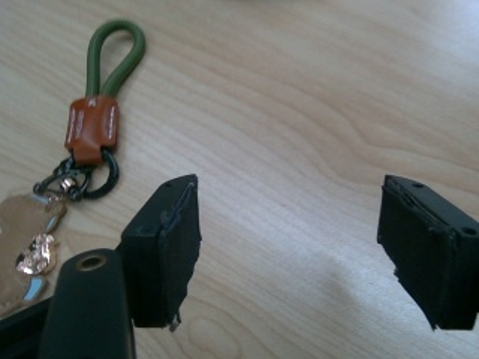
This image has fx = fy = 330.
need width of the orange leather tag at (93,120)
About 2.6 cm.

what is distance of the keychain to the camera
About 15.4 cm.

